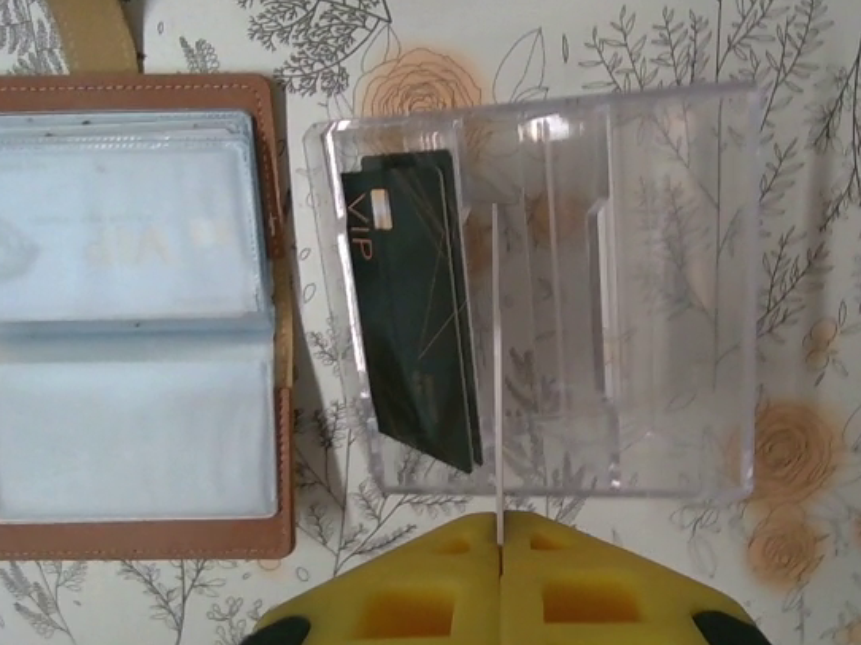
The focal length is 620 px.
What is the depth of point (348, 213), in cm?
18.0
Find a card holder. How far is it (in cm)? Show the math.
Location: (134, 275)
Edges: (133, 75), (136, 558)
Apparent span = √((136 - 133)² + (558 - 75)²) = 483 px
Real span ≈ 15.6 cm
Distance = focal length × real span / apparent span = 620 × 15.6 / 483 = 20.0 cm
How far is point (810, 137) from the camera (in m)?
0.20
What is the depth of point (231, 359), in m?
0.20
